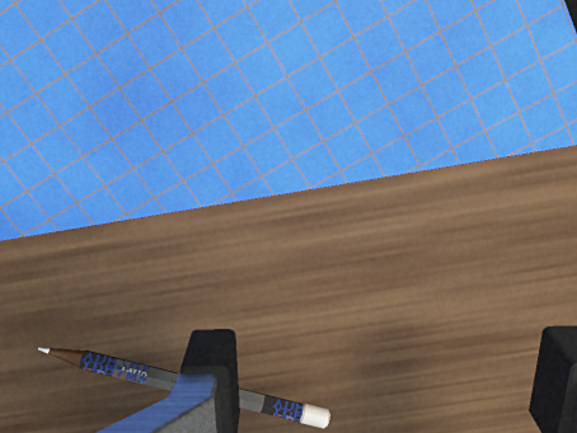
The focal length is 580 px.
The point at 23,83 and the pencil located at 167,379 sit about 4.7 in from each other.
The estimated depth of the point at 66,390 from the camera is 9.3 in.
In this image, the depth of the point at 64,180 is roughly 8.1 in.
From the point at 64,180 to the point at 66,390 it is 3.6 in.
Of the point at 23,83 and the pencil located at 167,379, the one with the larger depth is the pencil located at 167,379.
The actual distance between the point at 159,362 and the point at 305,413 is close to 2.5 in.
